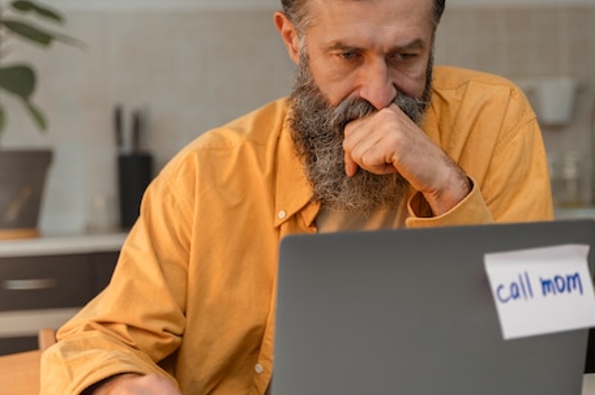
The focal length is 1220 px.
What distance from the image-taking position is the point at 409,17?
6.05ft

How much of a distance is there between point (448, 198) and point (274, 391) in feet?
1.86

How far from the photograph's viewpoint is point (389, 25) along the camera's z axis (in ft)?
6.00

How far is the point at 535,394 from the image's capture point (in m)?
1.28

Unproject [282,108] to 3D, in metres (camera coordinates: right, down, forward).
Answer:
(-0.03, -0.15, 2.11)

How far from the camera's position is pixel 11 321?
3.59 metres

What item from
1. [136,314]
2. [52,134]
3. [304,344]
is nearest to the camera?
[304,344]

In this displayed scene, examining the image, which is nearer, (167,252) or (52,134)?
(167,252)

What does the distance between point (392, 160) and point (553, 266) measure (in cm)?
48

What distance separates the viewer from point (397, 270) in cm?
117

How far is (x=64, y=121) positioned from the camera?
4.13 metres

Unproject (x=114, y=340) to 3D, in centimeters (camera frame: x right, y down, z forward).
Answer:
(-26, 20, 171)

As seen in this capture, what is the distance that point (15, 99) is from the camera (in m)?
4.07

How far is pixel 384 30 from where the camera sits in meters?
1.83

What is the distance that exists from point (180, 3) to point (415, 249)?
315cm

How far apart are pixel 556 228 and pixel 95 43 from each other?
3115 millimetres

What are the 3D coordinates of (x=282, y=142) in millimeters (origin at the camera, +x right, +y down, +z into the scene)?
(-25, -93, 2064)

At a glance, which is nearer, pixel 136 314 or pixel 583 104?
pixel 136 314

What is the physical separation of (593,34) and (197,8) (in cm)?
146

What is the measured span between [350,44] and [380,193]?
0.25 meters

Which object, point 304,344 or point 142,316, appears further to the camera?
point 142,316

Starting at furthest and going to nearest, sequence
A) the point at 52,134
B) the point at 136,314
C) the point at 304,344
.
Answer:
1. the point at 52,134
2. the point at 136,314
3. the point at 304,344

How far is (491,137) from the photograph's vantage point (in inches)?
80.8
